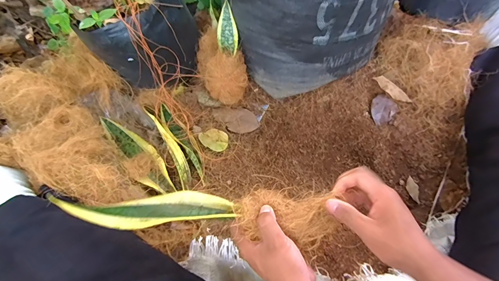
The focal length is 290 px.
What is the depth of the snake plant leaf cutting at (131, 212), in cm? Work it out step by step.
Edge pixels: (58, 207), (233, 203)
Physical size ≈ 23.7 cm
Apparent size = √((233 - 58)² + (207 - 203)²) = 175 px
Distance from the camera = focal length · physical size / apparent size = 290 · 23.7 / 175 = 39.3 cm
